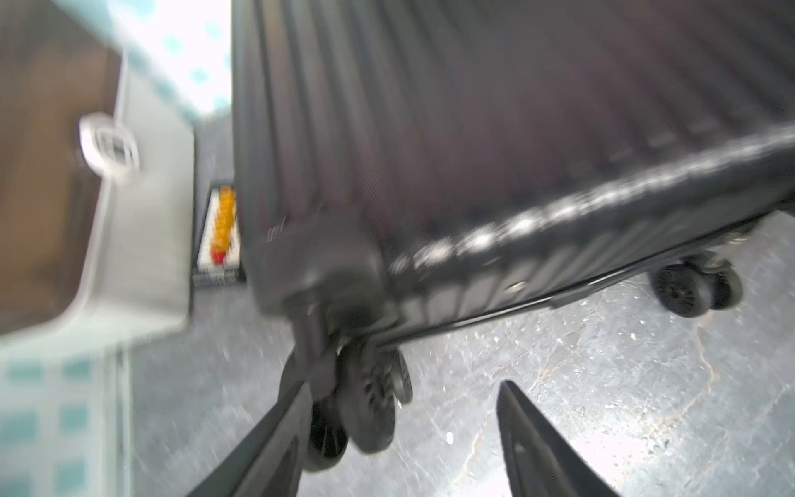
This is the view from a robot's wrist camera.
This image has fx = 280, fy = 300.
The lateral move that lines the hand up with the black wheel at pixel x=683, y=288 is 29 centimeters to the right.
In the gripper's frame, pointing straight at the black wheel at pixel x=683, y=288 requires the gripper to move down.
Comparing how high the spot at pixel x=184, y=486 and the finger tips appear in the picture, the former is lower.
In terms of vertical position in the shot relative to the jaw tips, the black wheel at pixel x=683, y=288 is further up.
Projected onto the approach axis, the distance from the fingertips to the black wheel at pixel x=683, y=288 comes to 17 centimeters.
